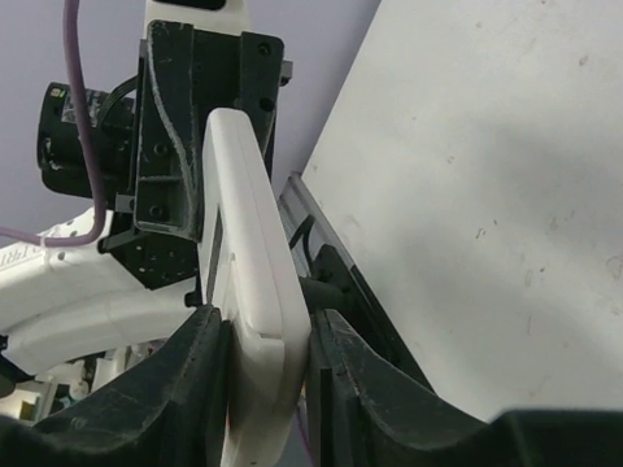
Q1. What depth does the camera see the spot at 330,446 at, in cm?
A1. Approximately 9.6 cm

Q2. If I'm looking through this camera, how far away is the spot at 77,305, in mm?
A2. Approximately 467 mm

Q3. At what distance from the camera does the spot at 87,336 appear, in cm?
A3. Approximately 48.4 cm

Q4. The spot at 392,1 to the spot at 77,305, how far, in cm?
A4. Approximately 47.7 cm

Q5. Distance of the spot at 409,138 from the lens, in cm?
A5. Approximately 54.3 cm

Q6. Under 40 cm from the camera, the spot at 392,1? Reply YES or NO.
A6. NO

